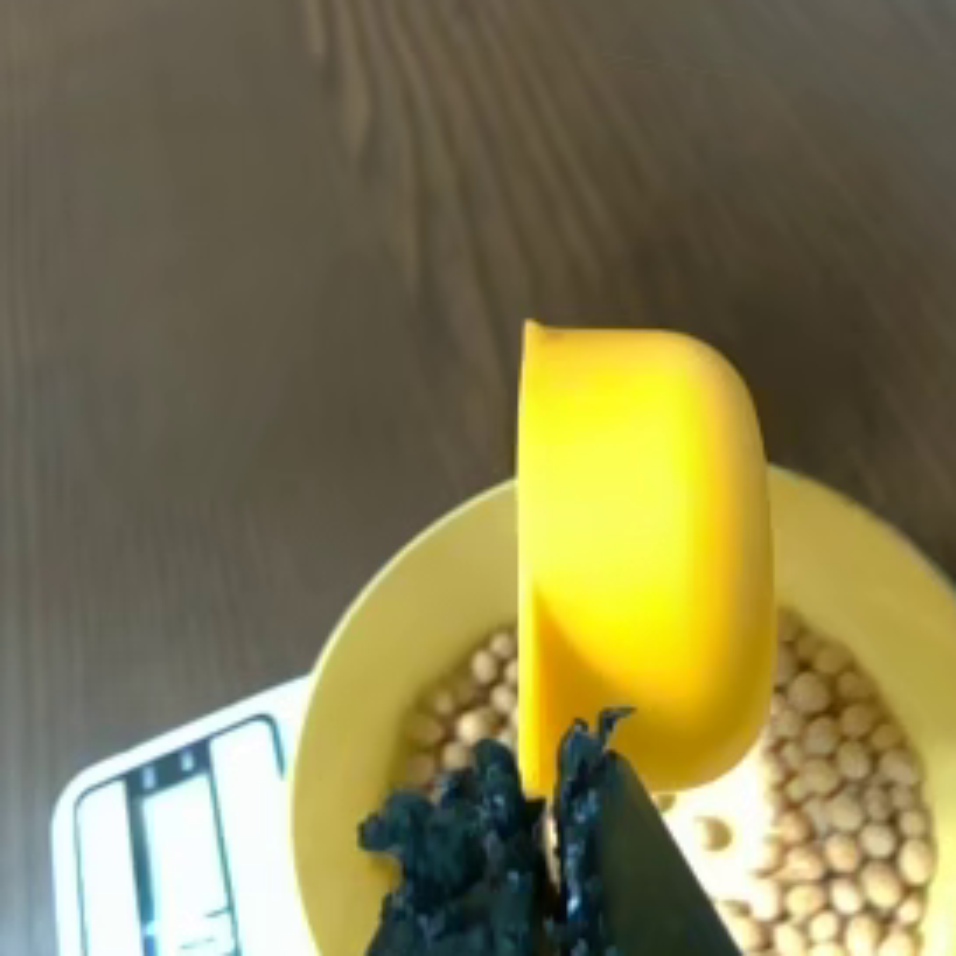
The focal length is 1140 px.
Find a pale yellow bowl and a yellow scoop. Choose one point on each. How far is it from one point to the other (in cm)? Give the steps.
Pale yellow bowl: pixel (863, 586), depth ≈ 20.4 cm
Yellow scoop: pixel (646, 576), depth ≈ 12.6 cm
Offset in the image plane ≈ 5.0 cm
Depth offset = 20.4 - 12.6 = 7.8 cm
Distance = √(offset in the image plane² + depth offset²) = √(5.0² + 7.8²) = 9.3 cm
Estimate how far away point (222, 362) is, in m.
0.36
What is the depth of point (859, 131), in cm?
36.7
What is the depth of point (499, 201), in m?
0.38
